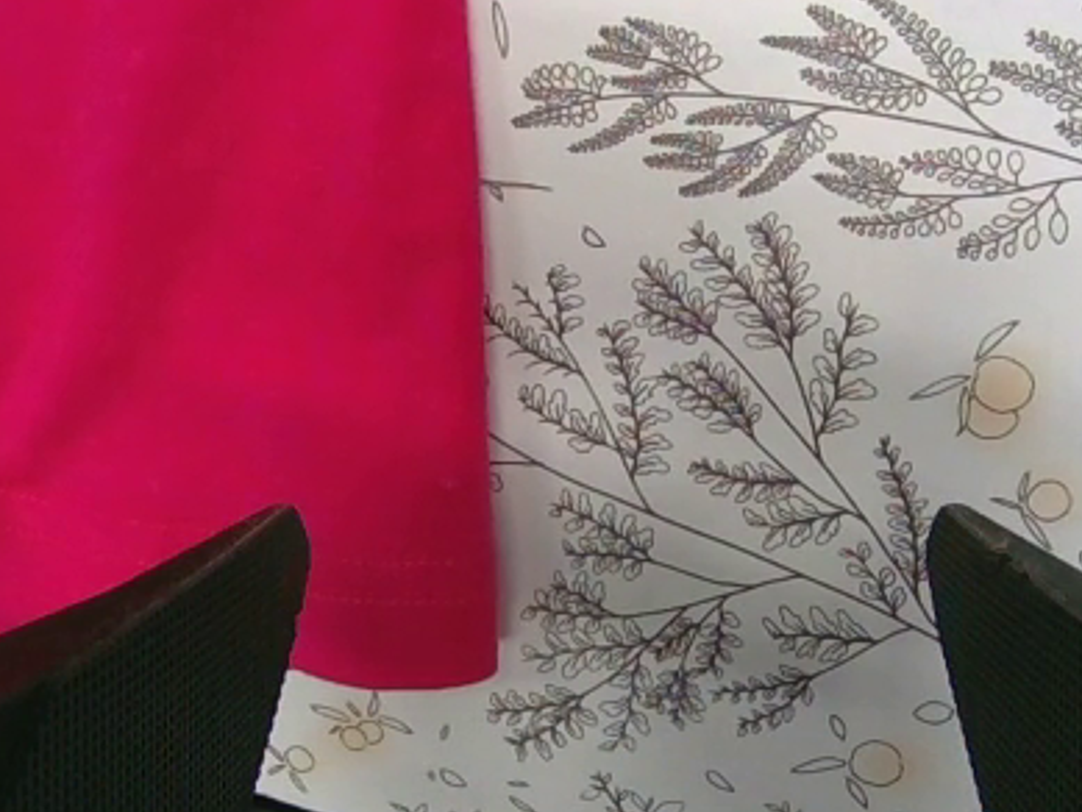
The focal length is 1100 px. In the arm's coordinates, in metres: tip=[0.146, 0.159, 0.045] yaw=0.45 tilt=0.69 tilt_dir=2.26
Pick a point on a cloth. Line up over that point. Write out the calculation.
Cloth: at (107, 215)
Where the gripper would land: (658, 466)
Gap right in the picture ≈ -0.094 m
Gap up in the picture ≈ 0.041 m
Picture right, in the arm's axes = (cos(yaw), sin(yaw)) = (cos(0.45), sin(0.45)) = (0.900, 0.435)
Picture up, in the arm's axes = (-sin(yaw), cos(yaw)) = (-0.435, 0.900)
Move = gap right · picture right + gap up · picture up = -0.094 · (0.900, 0.435) + 0.041 · (-0.435, 0.900) = (-0.102, -0.004) m
Target = tip + move = (0.146, 0.159) + (-0.102, -0.004) = (0.044, 0.155) m
Length of the move = √((-0.102)² + (-0.004)²) = 0.102 m
Lined up before moving (within 0.02 m)? 0.102 ≥ 0.02, so no
